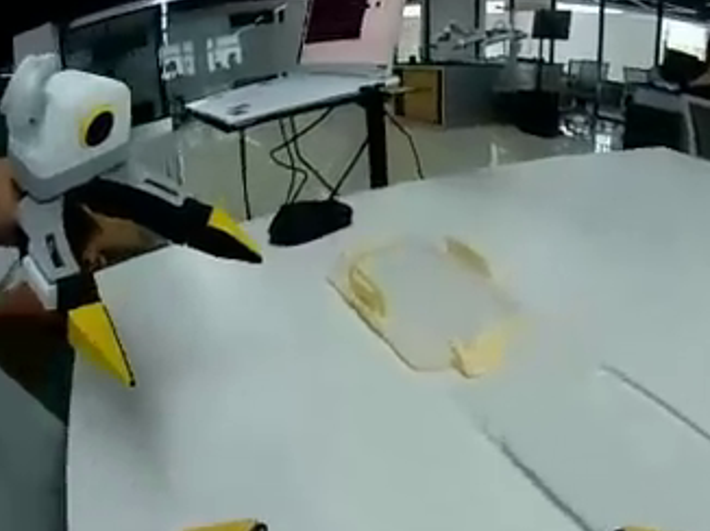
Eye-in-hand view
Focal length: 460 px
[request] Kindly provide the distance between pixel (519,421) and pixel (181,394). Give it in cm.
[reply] It's about 22.7 cm.
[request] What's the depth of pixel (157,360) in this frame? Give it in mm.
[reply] About 339 mm from the camera.
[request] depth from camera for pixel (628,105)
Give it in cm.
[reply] Roughly 334.1 cm.
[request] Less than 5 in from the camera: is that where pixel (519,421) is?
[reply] No.
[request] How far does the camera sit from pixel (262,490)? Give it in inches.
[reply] Looks like 8.8 in.
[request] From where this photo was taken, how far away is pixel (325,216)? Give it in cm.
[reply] About 52.4 cm from the camera.
